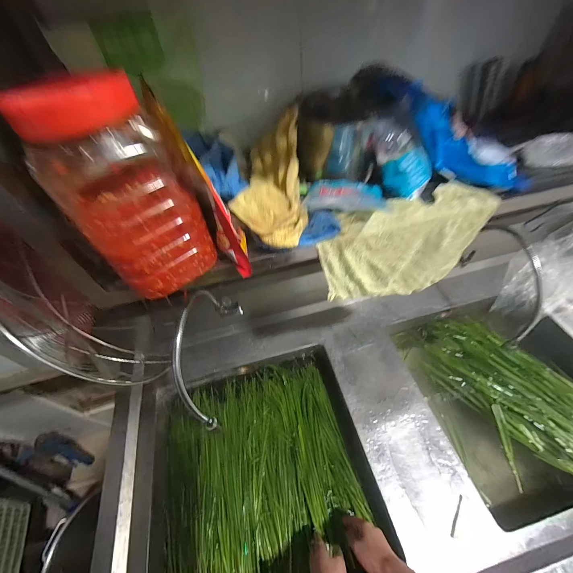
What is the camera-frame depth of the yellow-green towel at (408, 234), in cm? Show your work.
Opposite edges: (319, 258), (501, 203)
True span parallel to the image plane ≈ 32.0 cm
Span in pixels = √((501 − 319)² + (258 − 203)²) = 190 px
Focal length ≈ 270 px
Depth = focal length × true span ÷ span in pixels = 270 × 32.0 ÷ 190 = 45.5 cm
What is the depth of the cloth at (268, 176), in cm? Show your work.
Opposite edges: (285, 109), (297, 246)
True span parallel to the image plane ≈ 19.7 cm
Span in pixels = √((297 − 285)² + (246 − 109)²) = 138 px
Depth = focal length × true span ÷ span in pixels = 270 × 19.7 ÷ 138 = 38.5 cm
